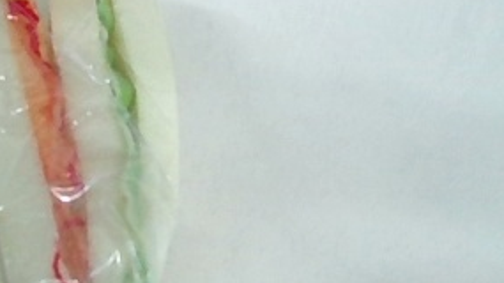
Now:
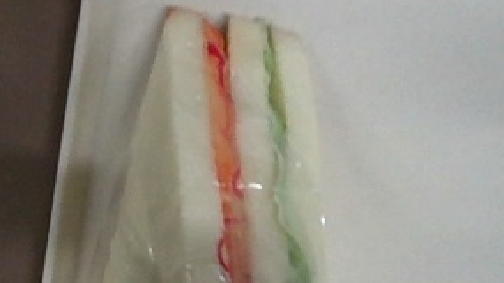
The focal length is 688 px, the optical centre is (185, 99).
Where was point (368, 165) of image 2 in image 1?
[180, 244]
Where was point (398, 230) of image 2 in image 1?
out of view
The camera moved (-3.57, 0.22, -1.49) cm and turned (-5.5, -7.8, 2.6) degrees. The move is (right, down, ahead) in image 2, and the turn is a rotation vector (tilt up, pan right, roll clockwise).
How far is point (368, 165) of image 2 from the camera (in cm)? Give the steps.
In image 1: (180, 244)
Lens distortion: small
Without the rotation = (180, 244) rotated by (5.5, 7.8, -2.6) degrees = (279, 175)
Shift in x = 279 − 368 = -89 px
Pixels from centre = 279 − 185 = 94 px
Depth = (focal length × move right − pixels from centre × move ahead) / shift = (688 × (-3.57) − 94 × (-1.49)) / (-89) = (-2456.16 − (-140.06)) / (-89) = -2316.1 / (-89) = 26.0 cm
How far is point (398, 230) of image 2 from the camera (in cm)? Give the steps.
In image 1: out of view, so can't triangulate
Depth ≈ 26.6 cm
